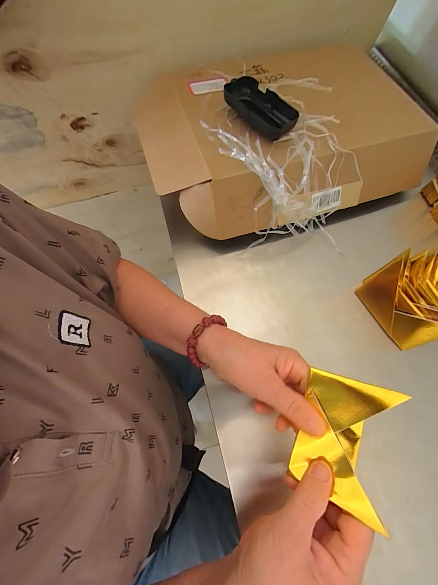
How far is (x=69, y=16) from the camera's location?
335mm

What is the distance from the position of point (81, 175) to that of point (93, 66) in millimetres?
230

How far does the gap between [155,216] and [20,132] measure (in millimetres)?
376

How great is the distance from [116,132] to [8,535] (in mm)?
602

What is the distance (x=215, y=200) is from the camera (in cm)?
33.1

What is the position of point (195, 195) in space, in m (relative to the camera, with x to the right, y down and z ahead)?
(-0.033, -0.135, 0.338)

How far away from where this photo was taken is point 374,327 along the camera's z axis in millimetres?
338

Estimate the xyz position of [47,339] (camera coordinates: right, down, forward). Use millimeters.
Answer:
(-127, 35, 181)

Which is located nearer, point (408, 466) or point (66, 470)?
point (66, 470)

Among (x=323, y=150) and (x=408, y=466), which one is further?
(x=323, y=150)

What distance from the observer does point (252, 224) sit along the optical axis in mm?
360

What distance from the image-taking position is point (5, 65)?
359 millimetres

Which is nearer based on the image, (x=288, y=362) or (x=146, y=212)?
(x=288, y=362)

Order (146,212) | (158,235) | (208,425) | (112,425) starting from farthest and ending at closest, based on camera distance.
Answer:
1. (208,425)
2. (158,235)
3. (146,212)
4. (112,425)

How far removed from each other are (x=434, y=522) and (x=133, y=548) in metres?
0.303

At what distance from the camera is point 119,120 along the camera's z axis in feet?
1.581

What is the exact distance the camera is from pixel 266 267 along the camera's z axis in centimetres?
37.0

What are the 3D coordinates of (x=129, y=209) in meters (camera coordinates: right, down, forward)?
(-0.275, -0.253, 0.748)

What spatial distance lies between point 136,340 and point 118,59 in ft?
1.492

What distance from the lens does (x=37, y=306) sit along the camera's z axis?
0.184 meters

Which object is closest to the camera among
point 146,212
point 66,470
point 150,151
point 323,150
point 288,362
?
point 66,470

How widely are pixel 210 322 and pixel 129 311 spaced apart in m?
0.113

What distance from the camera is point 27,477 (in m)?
0.149
